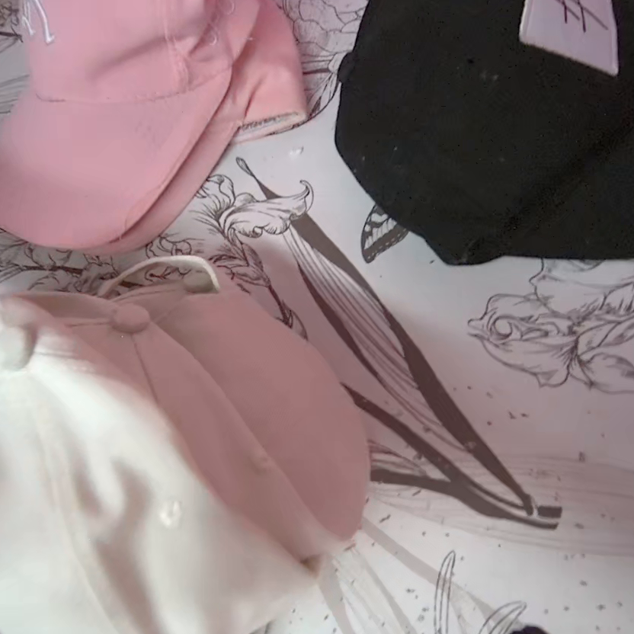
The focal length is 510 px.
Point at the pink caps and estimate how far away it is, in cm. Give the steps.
Location: (120, 100)
Edge pixels: (27, 62), (304, 119)
Span in the image = sqrt((304 - 27)^2 + (119 - 62)^2) = 283 px
Actual span: about 16.3 cm
Depth = focal length * actual span / span in the image = 510 * 16.3 / 283 = 29.4 cm
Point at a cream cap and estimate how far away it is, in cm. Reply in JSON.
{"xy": [90, 474], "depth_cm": 14.9}
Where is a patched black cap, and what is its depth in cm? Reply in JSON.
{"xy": [524, 135], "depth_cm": 21.4}
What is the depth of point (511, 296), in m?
0.249
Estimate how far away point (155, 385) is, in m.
0.168
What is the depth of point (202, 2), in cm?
25.0
